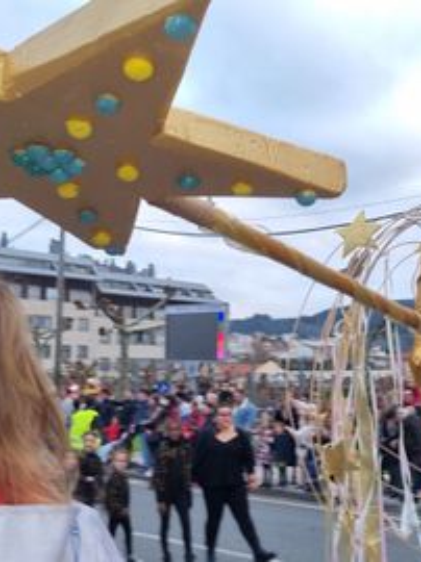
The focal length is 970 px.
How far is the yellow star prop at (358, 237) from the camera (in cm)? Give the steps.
Edges: (341, 254), (379, 225)
Actual span ~ 21.5 cm
Apparent span = sqrt((379 - 341)**2 + (254 - 225)**2) = 48 px
Depth = focal length * actual span / apparent span = 970 * 21.5 / 48 = 434.5 cm
